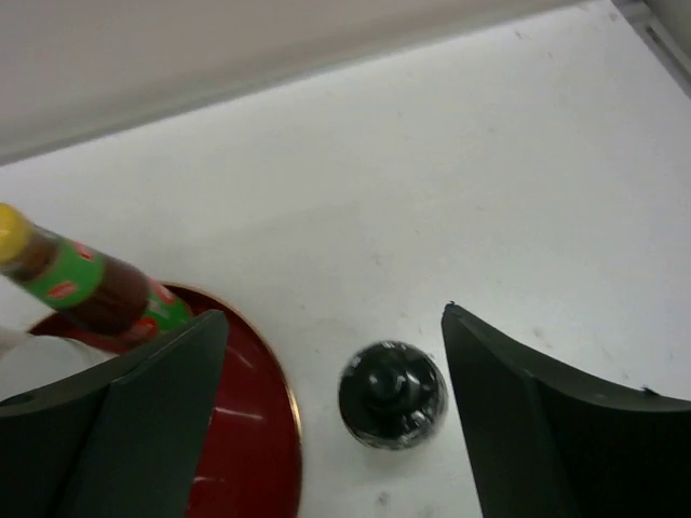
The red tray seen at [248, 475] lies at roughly 31.8 centimetres from the camera.
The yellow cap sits 17.0 centimetres from the gripper's fingertips.
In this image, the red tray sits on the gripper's left.
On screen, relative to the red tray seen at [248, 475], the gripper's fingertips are higher.
